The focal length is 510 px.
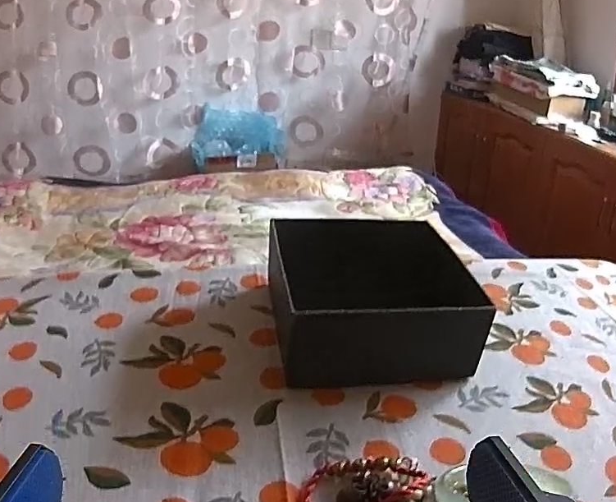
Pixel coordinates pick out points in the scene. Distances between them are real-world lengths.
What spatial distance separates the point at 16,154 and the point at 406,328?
6.866ft

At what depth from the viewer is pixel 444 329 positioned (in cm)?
29.1

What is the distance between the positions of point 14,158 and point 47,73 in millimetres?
392

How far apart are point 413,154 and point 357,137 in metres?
0.305

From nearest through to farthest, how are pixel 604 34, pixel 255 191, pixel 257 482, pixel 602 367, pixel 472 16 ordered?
pixel 257 482
pixel 602 367
pixel 255 191
pixel 604 34
pixel 472 16

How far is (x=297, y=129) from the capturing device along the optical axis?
219.1 centimetres

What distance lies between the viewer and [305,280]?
1.276 ft

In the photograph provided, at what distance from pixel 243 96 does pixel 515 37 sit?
1.251 meters

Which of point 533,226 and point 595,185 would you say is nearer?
point 595,185

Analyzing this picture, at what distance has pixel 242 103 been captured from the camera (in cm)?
210.8

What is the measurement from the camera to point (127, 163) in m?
2.043

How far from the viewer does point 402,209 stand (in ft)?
4.655

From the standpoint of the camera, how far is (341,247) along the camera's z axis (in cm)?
39.0

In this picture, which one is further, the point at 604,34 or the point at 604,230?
the point at 604,34

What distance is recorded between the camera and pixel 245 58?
202.9cm

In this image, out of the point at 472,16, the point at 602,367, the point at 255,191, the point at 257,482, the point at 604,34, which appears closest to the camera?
the point at 257,482

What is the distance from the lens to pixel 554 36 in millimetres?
1898

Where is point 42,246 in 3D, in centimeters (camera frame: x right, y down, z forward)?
(-63.0, -2.3, 108.7)

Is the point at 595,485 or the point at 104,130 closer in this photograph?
the point at 595,485

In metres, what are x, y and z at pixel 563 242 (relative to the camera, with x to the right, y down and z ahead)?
(0.904, -0.048, 1.630)

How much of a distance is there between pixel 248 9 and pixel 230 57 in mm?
222

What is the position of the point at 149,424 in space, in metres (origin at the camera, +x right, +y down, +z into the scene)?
(-0.088, 0.096, 0.260)

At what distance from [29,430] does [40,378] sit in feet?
0.155
